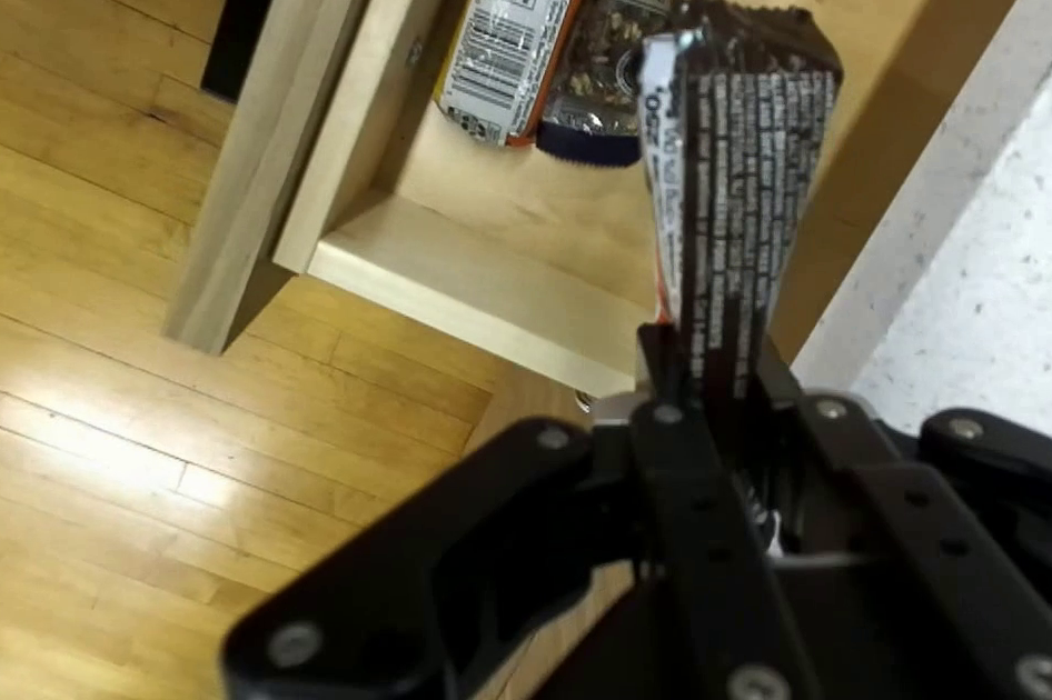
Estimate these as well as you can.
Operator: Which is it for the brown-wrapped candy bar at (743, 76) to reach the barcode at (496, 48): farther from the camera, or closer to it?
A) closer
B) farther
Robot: B)
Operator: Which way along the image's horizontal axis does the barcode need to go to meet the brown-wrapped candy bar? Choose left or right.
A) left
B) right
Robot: B)
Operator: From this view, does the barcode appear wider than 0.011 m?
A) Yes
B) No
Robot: A)
